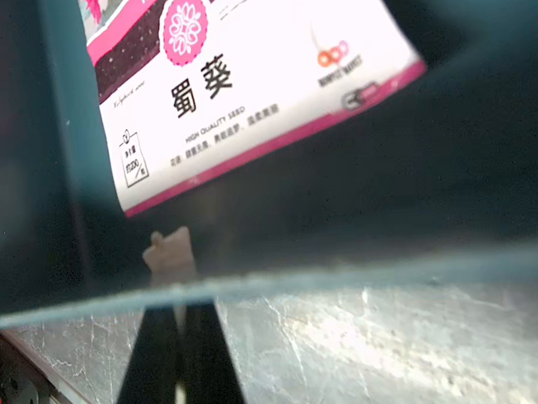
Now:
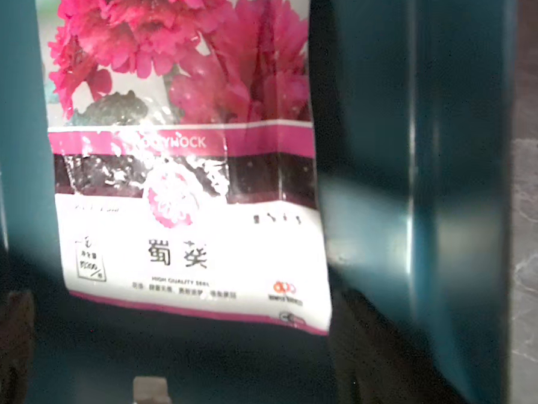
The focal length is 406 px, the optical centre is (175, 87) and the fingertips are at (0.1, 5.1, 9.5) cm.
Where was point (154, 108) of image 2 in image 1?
out of view
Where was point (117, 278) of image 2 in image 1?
[156, 163]
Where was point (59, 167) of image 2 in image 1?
[100, 77]
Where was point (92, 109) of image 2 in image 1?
out of view
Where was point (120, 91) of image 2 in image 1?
out of view
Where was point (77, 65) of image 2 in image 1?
out of view
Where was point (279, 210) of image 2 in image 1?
out of view
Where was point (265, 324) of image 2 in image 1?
[328, 128]
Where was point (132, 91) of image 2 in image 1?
out of view
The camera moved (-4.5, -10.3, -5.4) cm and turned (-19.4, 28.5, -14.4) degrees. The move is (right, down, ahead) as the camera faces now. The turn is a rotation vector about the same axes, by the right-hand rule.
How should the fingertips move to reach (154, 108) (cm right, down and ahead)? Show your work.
In image 1: out of view, so can't triangulate
Depth ≈ 15.5 cm
Right of the camera = (x − centre x) × depth ÷ focal length = (154 − 175) × 15.5 ÷ 406 = -0.8 cm
Down from the camera = (y − centre y) × depth ÷ focal length = (108 − 87) × 15.5 ÷ 406 = 0.8 cm
From the fingertips = (right, down, depth) − fingertips = (-0.8, 0.8, 15.5) − (0.1, 5.1, 9.5) = (-0.9, -4.3, 6.0) cm
Between the fingers? no
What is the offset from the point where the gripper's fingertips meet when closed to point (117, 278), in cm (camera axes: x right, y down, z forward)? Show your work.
In image 1: (156, 163)
Lens distortion: small
Corrected for the turn = (156, 163) rotated by (19.4, -28.5, 14.4) degrees = (-74, -14)
Shift in y = -14 − 278 = -292 px
Pixels from centre = -14 − 87 = -101 px
Depth = (focal length × move down − pixels from centre × move ahead) ÷ shift = (406 × (-10.3) − (-101) × (-5.4)) ÷ (-292) = (-4181.8 − 545.4) ÷ (-292) = -4727.2 ÷ (-292) = 16.2 cm
Right of the camera ≈ -2.3 cm
Down from the camera ≈ 7.1 cm
From the fingertips = (right, down, depth) − fingertips = (-2.3, 7.1, 16.2) − (0.1, 5.1, 9.5) = (-2.4, 2.0, 6.7) cm
Between the fingers? no
